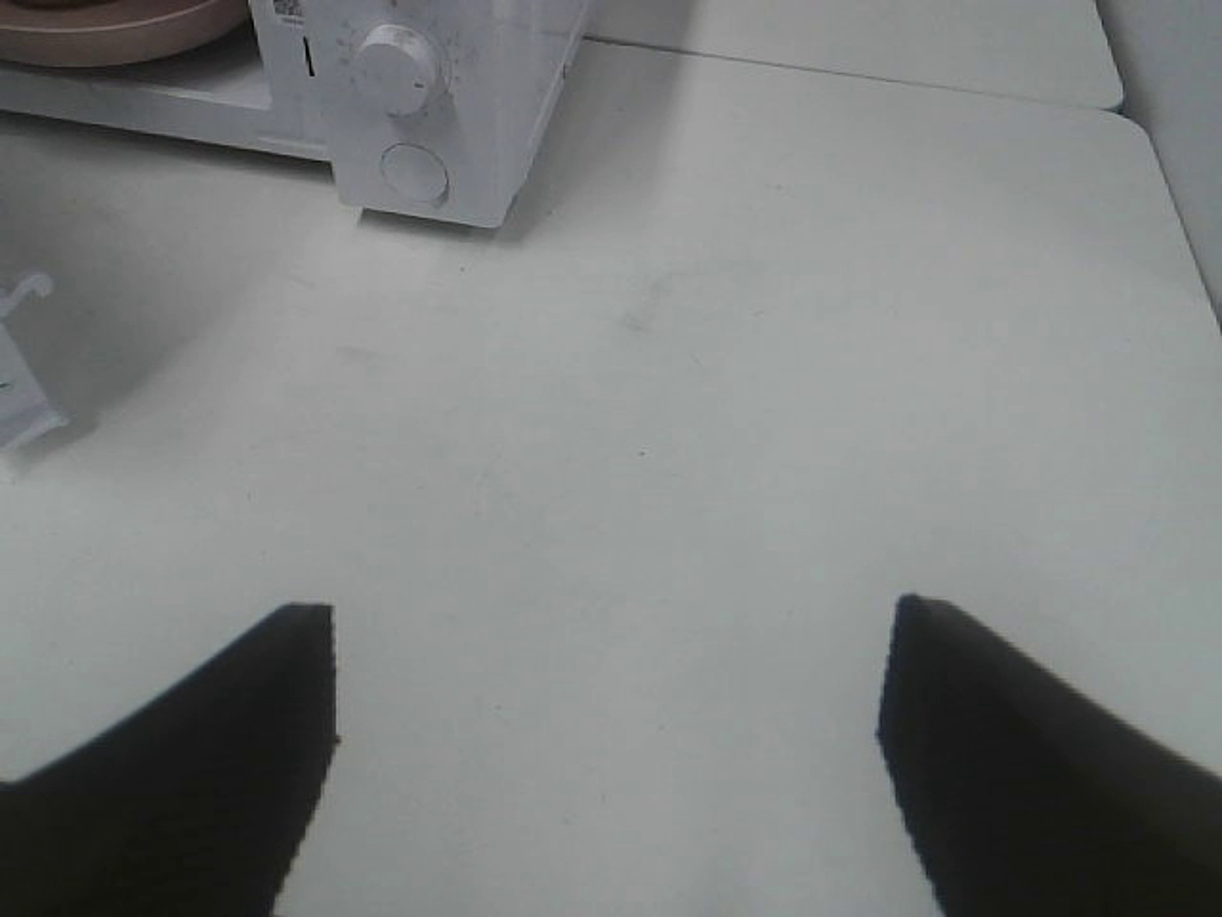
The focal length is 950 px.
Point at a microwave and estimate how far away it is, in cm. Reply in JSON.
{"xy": [422, 96], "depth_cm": 45.3}
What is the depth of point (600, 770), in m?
0.357
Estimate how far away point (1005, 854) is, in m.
0.091
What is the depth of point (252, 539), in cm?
41.1
